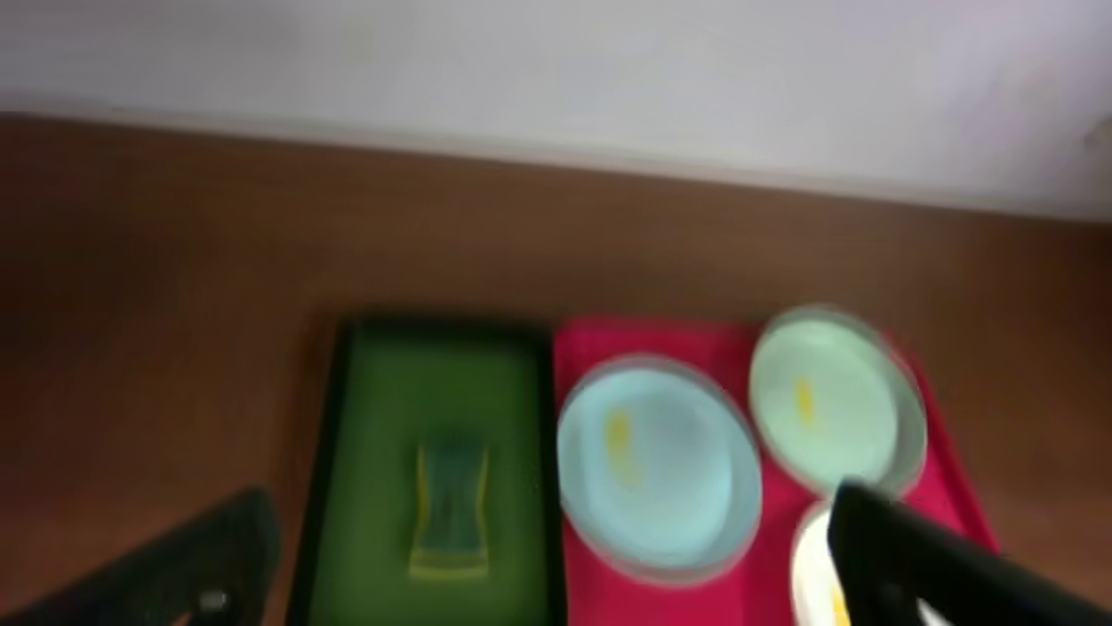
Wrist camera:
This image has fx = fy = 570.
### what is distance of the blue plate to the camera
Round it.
I'd estimate 20 in.

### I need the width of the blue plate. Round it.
Best guess: 7 in.

